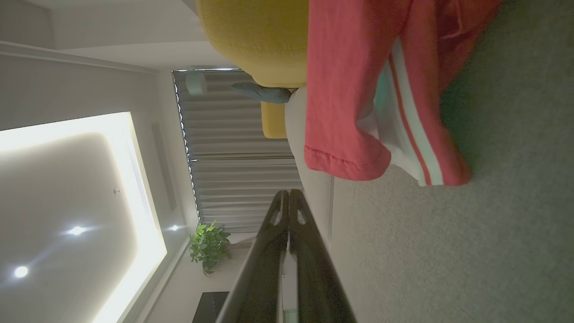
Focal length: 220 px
Question: Relative to the camera, is point [453, 291] farther off than point [126, 130]?
A) Yes B) No
Answer: B) No

Question: In this picture, how far from the camera is point [168, 152]?
A) 27.3 ft B) 123.6 ft C) 12.9 ft D) 58.1 ft
Answer: C) 12.9 ft

Question: Which one is deeper in the image, point [198, 302] or point [71, 14]?
A) point [71, 14] B) point [198, 302]
Answer: B) point [198, 302]

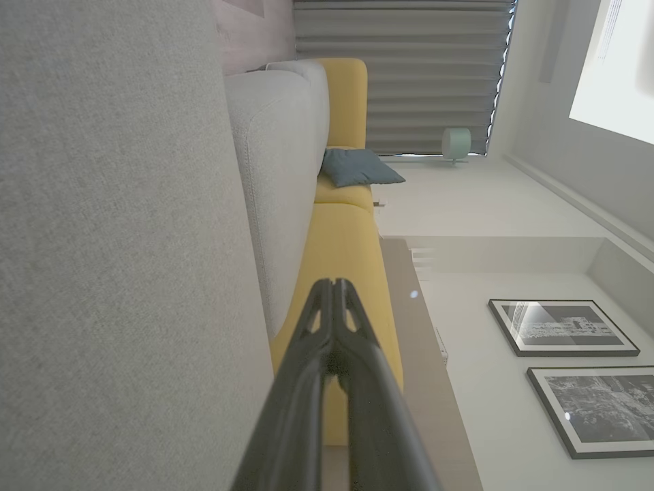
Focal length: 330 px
Question: Relative to the camera, is point [595, 436] farther off than point [484, 221]?
A) No B) Yes
Answer: A) No

Question: In this picture, how far from the camera is point [649, 233]?
A) 1.1 ft B) 2.0 ft C) 6.6 ft D) 3.6 ft
Answer: C) 6.6 ft

Question: Which one is deeper in the image, point [392, 181] or point [439, 103]?
A) point [392, 181] B) point [439, 103]
Answer: B) point [439, 103]

